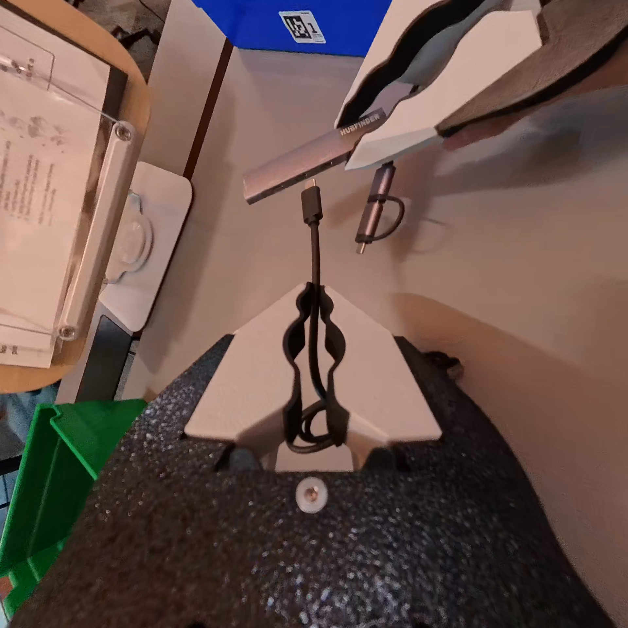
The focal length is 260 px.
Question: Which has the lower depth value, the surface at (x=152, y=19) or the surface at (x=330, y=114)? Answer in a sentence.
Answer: The nearer to the camera, of the surface at (x=152, y=19) and the surface at (x=330, y=114), is the surface at (x=330, y=114).

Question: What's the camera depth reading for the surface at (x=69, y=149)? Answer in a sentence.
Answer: Looking through the camera, the surface at (x=69, y=149) is about 228 millimetres away.

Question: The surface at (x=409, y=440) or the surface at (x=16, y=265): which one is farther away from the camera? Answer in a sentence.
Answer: Between the surface at (x=409, y=440) and the surface at (x=16, y=265), the more distant from the lens is the surface at (x=16, y=265).

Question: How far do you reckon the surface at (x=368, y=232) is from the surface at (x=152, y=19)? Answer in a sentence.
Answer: The surface at (x=368, y=232) and the surface at (x=152, y=19) are 2713 millimetres apart.

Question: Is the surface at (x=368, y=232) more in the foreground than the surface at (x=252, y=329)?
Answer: no

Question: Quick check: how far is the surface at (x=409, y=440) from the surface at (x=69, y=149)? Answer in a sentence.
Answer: As the crow flies, the surface at (x=409, y=440) to the surface at (x=69, y=149) is 334 millimetres.

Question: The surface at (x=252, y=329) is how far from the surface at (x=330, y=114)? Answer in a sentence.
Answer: In the real scene, the surface at (x=330, y=114) and the surface at (x=252, y=329) are separated by 261 millimetres, point to point.

